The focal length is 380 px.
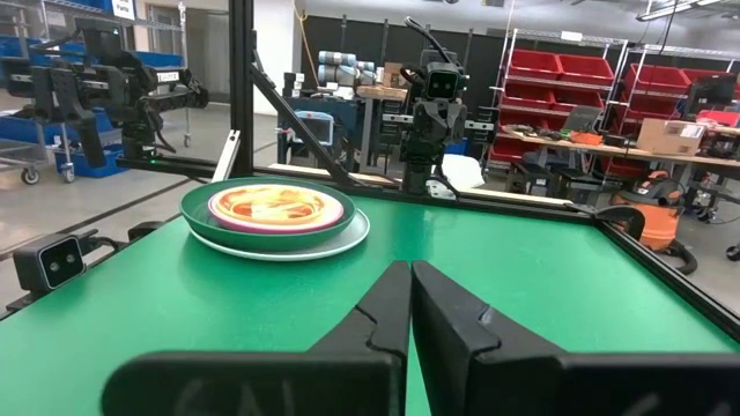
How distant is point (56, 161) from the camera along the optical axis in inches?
127.81

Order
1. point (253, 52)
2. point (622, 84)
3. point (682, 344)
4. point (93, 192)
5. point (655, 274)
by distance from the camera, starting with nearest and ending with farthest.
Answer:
point (682, 344), point (655, 274), point (253, 52), point (93, 192), point (622, 84)

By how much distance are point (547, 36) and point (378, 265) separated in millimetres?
4704

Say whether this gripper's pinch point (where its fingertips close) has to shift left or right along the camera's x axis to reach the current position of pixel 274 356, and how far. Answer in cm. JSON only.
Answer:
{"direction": "left", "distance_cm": 2.0}

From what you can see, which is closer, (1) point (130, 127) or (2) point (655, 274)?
(2) point (655, 274)

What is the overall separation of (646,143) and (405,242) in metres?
3.21

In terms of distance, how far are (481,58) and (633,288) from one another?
4.28 m

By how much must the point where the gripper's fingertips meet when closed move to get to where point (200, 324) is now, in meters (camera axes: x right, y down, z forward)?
(-0.169, 0.087, 0.236)

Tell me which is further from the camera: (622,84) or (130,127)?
(622,84)

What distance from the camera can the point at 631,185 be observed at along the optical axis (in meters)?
3.13

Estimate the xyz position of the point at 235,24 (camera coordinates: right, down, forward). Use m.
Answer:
(-0.249, -0.338, 0.679)

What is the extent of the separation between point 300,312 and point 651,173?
11.595 feet

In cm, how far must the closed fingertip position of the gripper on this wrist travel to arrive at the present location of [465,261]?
43.9

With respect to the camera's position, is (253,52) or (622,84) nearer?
(253,52)

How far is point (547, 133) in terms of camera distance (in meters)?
3.18

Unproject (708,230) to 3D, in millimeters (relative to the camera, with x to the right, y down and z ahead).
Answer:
(3266, 197, 3605)

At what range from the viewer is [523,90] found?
167.71 inches

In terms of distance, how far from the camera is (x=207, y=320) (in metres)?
0.35

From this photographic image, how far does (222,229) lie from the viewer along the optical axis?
1.480 ft

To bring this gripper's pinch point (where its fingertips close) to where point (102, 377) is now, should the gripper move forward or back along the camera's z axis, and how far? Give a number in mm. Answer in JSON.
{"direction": "forward", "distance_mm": 167}

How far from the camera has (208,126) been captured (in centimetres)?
491.9

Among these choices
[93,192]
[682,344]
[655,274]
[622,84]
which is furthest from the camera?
[622,84]

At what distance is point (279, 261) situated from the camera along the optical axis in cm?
47.2

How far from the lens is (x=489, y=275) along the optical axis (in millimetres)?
494

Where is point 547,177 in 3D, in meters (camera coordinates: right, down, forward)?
(1.384, -0.260, 2.947)

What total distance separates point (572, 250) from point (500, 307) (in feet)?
0.85

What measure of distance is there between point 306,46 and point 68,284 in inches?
174.07
